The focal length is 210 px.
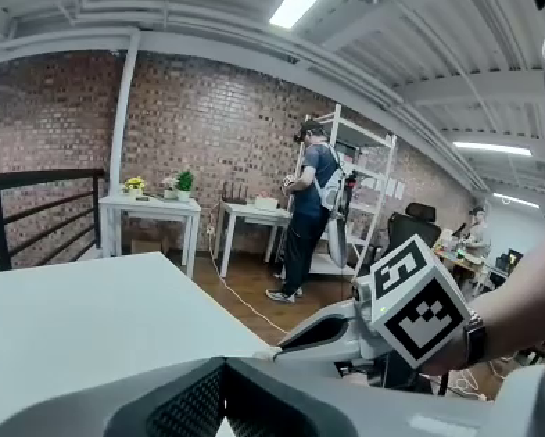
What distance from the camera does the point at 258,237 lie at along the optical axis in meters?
2.82

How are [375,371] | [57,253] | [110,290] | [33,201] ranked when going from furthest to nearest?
[33,201] → [57,253] → [110,290] → [375,371]

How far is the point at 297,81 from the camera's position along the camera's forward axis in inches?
100.98

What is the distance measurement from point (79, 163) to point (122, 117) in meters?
0.72

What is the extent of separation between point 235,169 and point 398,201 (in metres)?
3.17

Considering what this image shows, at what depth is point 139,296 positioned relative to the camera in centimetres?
35.2

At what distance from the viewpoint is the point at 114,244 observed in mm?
1814

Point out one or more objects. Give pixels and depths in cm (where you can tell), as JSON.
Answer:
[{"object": "person", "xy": [309, 215], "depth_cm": 176.4}, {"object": "table", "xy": [31, 336]}]

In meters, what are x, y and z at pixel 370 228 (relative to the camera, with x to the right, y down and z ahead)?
(1.263, 0.097, 2.682)

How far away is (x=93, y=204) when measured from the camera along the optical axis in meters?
1.69

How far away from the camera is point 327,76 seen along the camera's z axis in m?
2.73

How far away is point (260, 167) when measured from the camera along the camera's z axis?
2.64 meters

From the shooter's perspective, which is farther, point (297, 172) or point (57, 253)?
point (297, 172)

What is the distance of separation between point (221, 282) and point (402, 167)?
12.512 ft

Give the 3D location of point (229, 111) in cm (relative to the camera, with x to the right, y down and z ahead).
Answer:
(-45.4, -126.1, 235.2)

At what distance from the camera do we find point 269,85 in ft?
8.18

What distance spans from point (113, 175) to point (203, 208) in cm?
108.4

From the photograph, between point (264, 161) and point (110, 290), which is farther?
point (264, 161)
